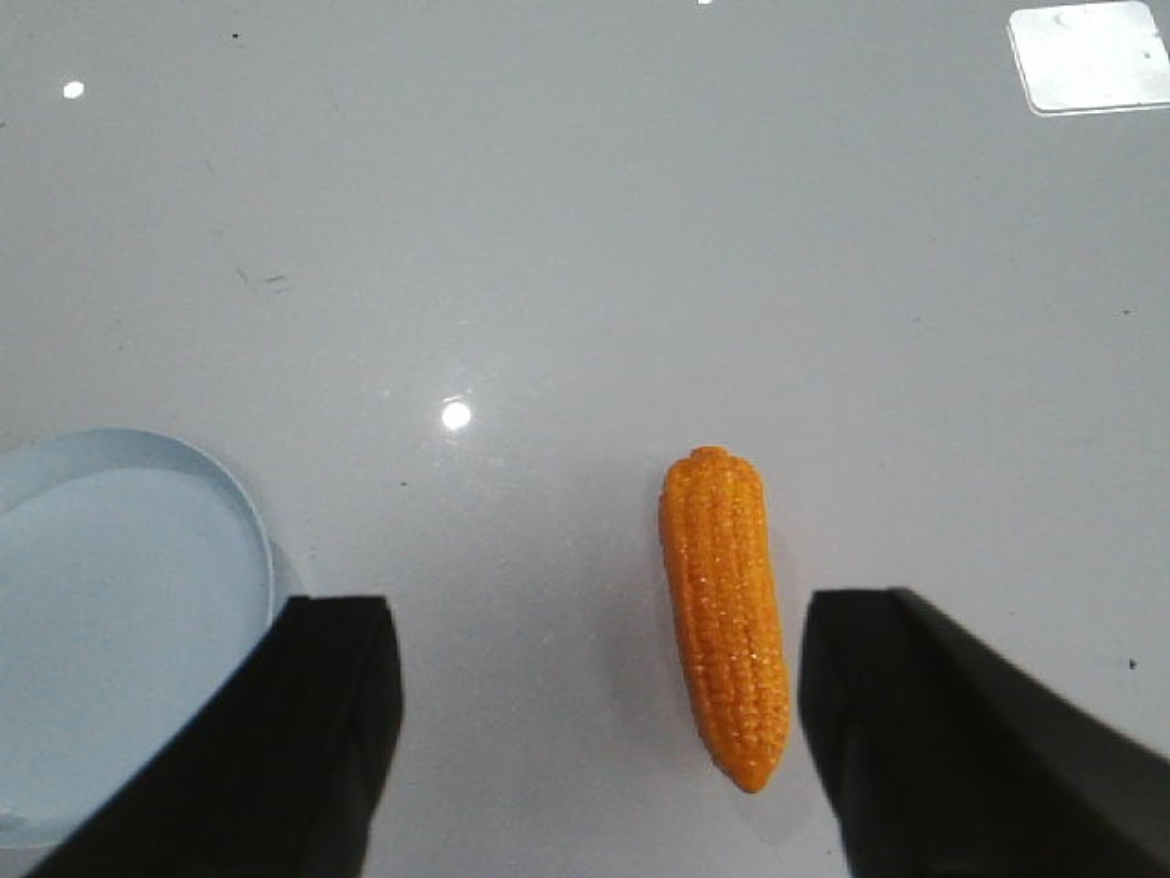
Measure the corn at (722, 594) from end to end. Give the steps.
Physical size ≈ 13.7 cm
Edges: (703, 449), (748, 790)
Size in pixels = sqrt((748 - 703)^2 + (790 - 449)^2) = 344 px
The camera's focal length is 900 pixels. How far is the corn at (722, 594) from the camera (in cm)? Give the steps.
Depth = focal length * physical size / size in pixels = 900 * 13.7 / 344 = 35.8 cm
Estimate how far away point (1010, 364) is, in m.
0.440
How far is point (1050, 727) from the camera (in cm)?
8.1
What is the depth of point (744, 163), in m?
0.522
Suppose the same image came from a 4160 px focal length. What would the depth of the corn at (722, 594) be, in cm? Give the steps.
Depth = focal length * physical size / size in pixels = 4160 * 13.7 / 344 = 165.7 cm
